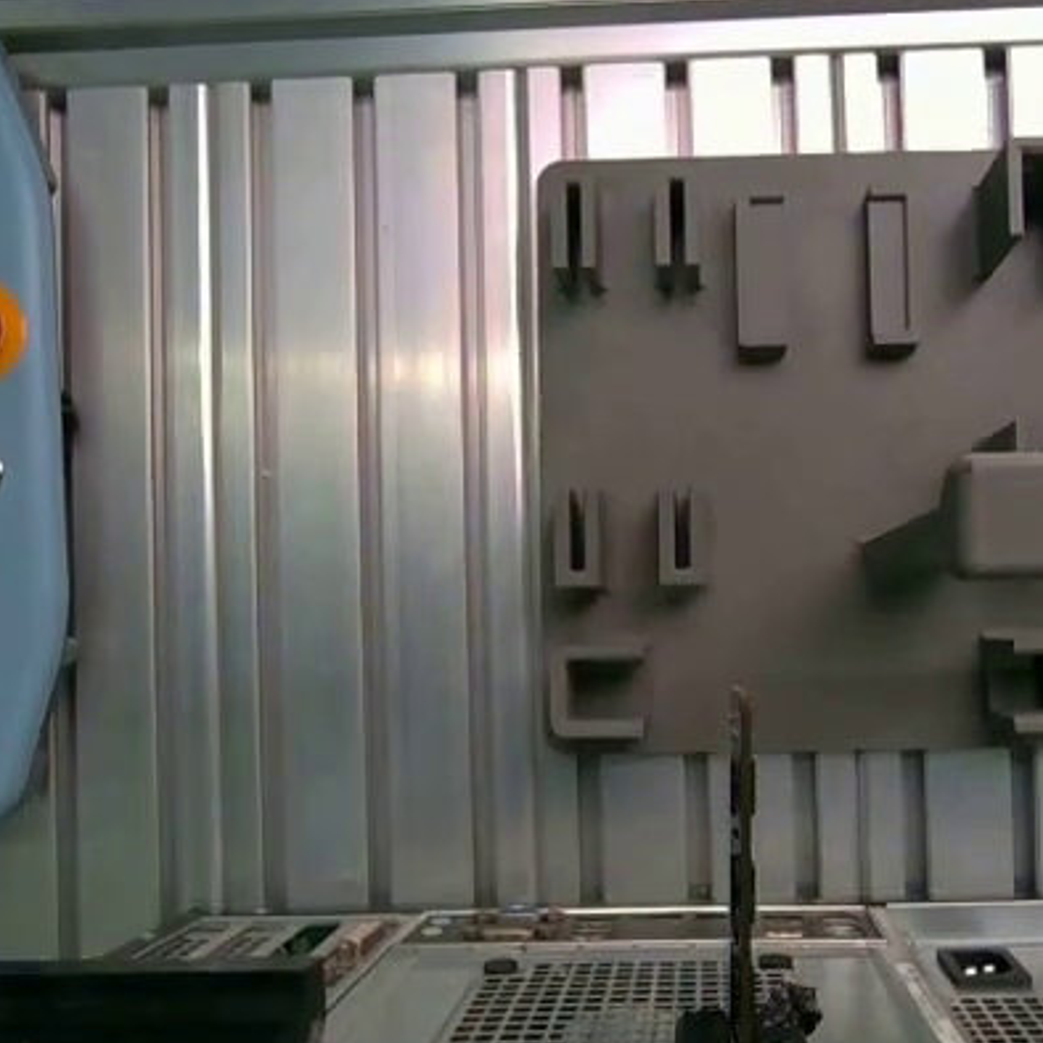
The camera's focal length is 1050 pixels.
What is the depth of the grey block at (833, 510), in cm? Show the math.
True span ≈ 21.5 cm
Edges: (823, 157), (840, 749)
Span in pixels = sqrt((840 - 823)^2 + (749 - 157)^2) = 592 px
Depth = focal length * true span / span in pixels = 1050 * 21.5 / 592 = 38.1 cm
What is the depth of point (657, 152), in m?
0.39
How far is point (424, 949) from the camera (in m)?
0.33
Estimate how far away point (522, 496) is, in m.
0.39
